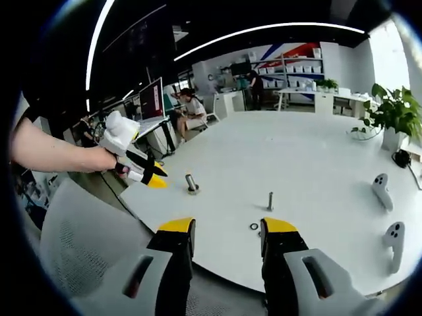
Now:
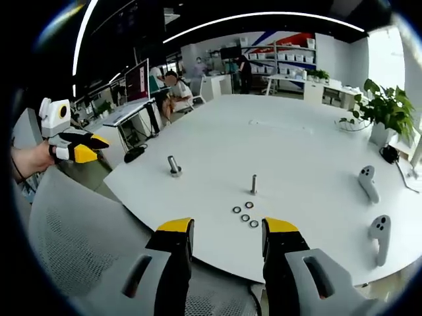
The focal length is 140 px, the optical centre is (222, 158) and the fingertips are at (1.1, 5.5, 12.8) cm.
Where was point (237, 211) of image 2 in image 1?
[254, 227]
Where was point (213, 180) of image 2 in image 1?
[230, 197]
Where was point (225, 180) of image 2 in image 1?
[241, 197]
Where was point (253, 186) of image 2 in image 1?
[270, 203]
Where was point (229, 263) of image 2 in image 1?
[242, 277]
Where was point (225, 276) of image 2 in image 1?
[239, 290]
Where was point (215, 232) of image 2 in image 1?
[232, 248]
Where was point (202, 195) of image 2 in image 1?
[219, 212]
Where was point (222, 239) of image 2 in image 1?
[238, 255]
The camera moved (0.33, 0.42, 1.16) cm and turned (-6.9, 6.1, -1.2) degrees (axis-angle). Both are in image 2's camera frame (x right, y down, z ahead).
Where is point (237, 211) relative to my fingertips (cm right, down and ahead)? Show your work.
Match in image 1: (254, 227)
Lens distortion: too large to triangulate
Depth ≈ 28.9 cm
Right of the camera ≈ 3.3 cm
Down from the camera ≈ 11.5 cm
From the fingertips = (right, down, depth) - fingertips = (3.3, 11.5, 28.9) - (1.1, 5.5, 12.8) = (2.2, 6.0, 16.1) cm
If I closed now, would that point be between the fingertips? no
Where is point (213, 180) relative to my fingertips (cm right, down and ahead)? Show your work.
Match in image 1: (230, 197)
Lens distortion: small
With the camera's turn undone = (230, 197) rotated by (6.9, -6.1, 1.2) degrees = (214, 179)
Shift in x = 214 - 213 = 1 px, too small to triangulate
Depth ≈ 37.4 cm
Right of the camera ≈ -2.2 cm
Down from the camera ≈ 5.8 cm
From the fingertips = (right, down, depth) - fingertips = (-2.2, 5.8, 37.4) - (1.1, 5.5, 12.8) = (-3.3, 0.3, 24.6) cm
If I closed now, would that point be between the fingertips? no
